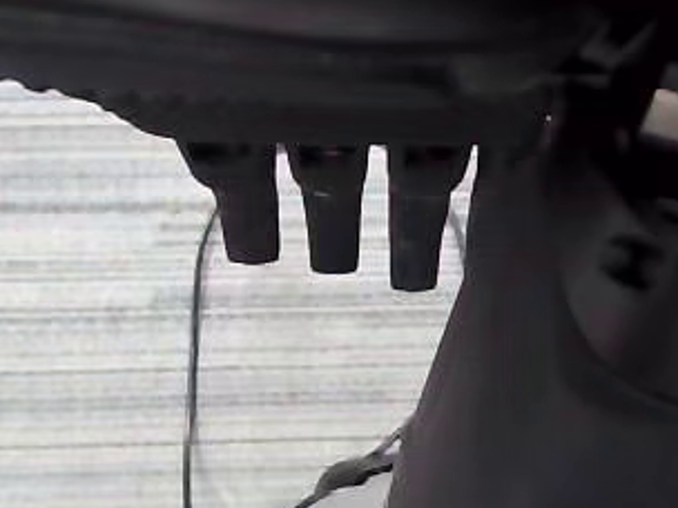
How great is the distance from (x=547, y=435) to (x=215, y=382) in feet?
1.868

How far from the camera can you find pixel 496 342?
0.070 m

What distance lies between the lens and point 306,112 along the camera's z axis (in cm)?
6.2

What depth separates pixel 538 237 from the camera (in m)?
0.063

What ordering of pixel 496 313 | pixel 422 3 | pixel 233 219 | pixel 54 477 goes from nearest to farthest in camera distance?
pixel 422 3
pixel 496 313
pixel 233 219
pixel 54 477

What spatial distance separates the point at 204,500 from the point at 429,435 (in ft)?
1.816

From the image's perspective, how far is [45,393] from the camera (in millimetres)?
626

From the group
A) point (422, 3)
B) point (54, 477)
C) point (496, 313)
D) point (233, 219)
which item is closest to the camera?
point (422, 3)

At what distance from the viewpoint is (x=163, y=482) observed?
596 millimetres

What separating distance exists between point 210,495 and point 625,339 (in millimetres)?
585

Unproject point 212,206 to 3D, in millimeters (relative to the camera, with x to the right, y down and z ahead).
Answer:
(-118, -44, 648)

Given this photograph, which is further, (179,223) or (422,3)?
(179,223)

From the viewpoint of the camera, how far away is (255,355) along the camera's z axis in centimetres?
61.1

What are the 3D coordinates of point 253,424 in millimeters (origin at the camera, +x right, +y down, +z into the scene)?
(-77, 153, 598)

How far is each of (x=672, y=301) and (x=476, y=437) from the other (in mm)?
30

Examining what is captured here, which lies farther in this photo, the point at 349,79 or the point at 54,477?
the point at 54,477

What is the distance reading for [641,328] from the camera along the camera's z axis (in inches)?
2.21

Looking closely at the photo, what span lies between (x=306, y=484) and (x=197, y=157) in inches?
20.81

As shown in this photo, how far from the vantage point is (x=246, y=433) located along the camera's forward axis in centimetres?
59.7

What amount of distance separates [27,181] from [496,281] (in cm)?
68.2

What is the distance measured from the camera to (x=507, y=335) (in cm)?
6.8

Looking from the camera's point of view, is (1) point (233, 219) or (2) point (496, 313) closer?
(2) point (496, 313)

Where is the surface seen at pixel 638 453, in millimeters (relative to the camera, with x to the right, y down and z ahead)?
(29, 19, 61)
